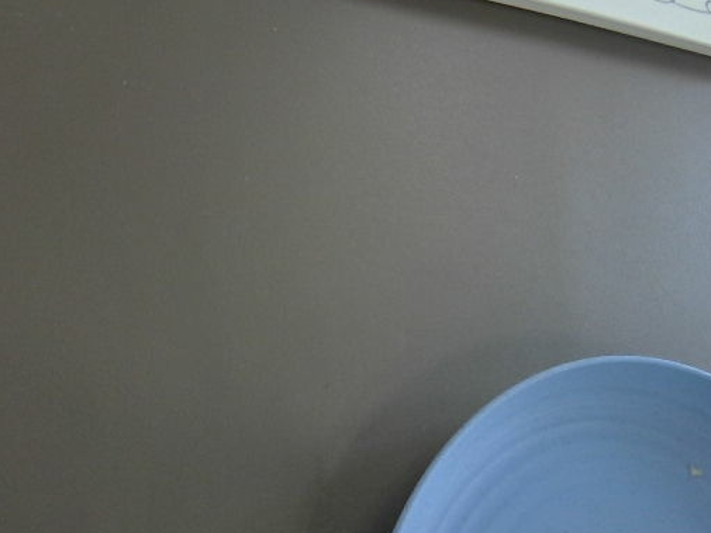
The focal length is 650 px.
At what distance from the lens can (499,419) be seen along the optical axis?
0.751ft

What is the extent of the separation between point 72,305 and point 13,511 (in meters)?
0.07

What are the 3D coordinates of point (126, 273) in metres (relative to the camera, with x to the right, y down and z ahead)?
(-0.082, 0.003, 0.238)

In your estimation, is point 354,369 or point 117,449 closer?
point 117,449

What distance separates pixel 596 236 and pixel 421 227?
0.09m

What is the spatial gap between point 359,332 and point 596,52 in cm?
20.4

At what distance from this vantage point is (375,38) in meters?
0.30

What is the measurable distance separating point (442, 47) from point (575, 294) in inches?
5.21

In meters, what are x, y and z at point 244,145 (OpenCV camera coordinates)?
(-0.045, -0.049, 0.268)

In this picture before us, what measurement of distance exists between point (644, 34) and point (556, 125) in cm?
8.3

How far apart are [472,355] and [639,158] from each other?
0.14 meters

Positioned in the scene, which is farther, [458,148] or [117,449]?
[458,148]

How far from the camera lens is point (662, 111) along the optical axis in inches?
13.36

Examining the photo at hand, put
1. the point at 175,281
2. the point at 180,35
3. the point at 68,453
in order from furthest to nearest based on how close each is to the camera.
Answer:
1. the point at 180,35
2. the point at 175,281
3. the point at 68,453

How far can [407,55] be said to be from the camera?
1.004 feet

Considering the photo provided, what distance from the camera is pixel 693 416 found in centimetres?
25.9

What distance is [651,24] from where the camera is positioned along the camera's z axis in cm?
34.2

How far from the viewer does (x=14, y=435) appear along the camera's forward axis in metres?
0.21

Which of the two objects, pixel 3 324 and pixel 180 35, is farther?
pixel 180 35

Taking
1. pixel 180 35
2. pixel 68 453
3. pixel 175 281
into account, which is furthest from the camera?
pixel 180 35

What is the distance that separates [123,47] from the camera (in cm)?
26.9

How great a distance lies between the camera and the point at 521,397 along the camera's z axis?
0.757ft

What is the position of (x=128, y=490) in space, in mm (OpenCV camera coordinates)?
(-74, 73, 214)
